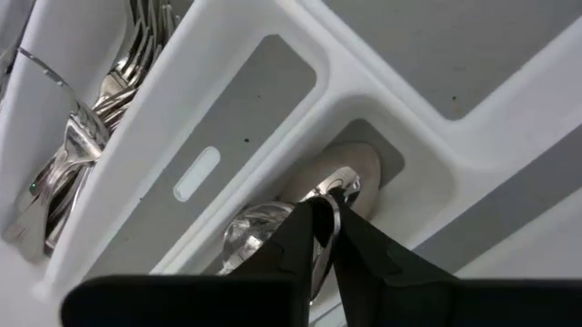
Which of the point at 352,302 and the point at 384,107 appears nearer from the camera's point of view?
the point at 352,302

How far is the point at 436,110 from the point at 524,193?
0.187ft

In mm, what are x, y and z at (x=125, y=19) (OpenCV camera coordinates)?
(-84, -73, 146)

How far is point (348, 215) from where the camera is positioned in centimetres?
9.4

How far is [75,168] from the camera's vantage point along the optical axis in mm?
172

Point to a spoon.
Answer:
(313, 192)

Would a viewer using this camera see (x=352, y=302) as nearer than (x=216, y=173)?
Yes

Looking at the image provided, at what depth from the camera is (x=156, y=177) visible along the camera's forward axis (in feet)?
0.587

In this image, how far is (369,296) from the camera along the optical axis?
66 mm

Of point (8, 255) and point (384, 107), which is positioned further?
point (8, 255)

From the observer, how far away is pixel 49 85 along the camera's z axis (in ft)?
0.493

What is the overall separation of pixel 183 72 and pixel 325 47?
66 mm

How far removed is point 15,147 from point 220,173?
119 millimetres

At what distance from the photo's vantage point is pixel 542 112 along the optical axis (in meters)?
0.101

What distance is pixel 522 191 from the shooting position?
13.5 cm

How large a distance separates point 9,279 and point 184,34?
0.221 metres

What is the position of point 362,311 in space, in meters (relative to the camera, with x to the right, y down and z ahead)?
(0.017, 0.035, 0.070)

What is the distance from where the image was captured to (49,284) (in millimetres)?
202
